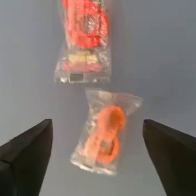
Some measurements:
How far must the end effector travel sideways and vertically to aim directly at the red packet at (83, 32)? Answer: 0.010 m to the left; 0.057 m up.
So how far away from us is the red packet at (83, 32) in this picture? Answer: 0.104 m.
